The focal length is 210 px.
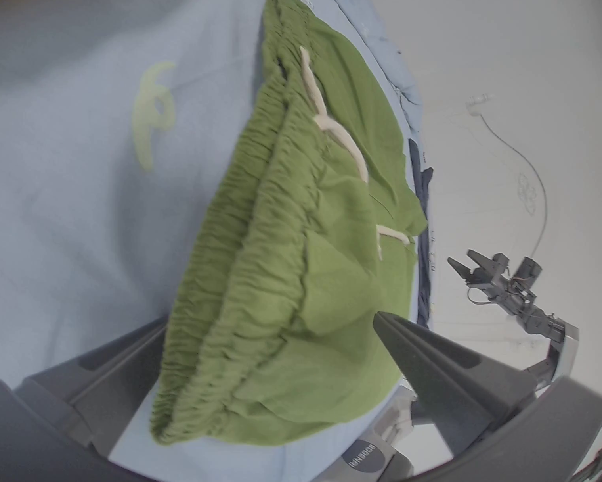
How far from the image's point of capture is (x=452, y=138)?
1001 millimetres

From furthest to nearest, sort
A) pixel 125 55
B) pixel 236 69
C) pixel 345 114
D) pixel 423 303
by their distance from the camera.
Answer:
pixel 423 303
pixel 345 114
pixel 236 69
pixel 125 55

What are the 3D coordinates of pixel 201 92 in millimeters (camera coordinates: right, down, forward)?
(-52, -79, 85)

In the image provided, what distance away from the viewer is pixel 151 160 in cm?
6.9

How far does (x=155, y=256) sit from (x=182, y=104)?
75 mm

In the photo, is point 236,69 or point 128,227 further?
point 236,69

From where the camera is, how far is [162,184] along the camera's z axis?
0.074 meters

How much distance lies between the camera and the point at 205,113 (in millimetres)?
88

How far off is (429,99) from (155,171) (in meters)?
1.759

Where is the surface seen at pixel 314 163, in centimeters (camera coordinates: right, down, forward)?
(0.7, -3.7, 9.4)

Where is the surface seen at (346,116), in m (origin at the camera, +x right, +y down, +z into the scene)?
(0.038, -0.095, 0.142)

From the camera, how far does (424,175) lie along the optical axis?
80.4 cm

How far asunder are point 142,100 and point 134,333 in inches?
3.88

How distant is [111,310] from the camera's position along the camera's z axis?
5.6 centimetres

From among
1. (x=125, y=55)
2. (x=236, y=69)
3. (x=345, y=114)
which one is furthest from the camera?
(x=345, y=114)

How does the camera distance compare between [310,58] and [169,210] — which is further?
[310,58]

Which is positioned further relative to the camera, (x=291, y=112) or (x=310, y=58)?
(x=310, y=58)

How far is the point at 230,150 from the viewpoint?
0.331ft

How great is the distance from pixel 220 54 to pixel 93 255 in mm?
131

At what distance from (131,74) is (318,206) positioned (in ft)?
0.360

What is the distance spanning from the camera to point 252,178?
0.085m

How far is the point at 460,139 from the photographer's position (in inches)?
38.17
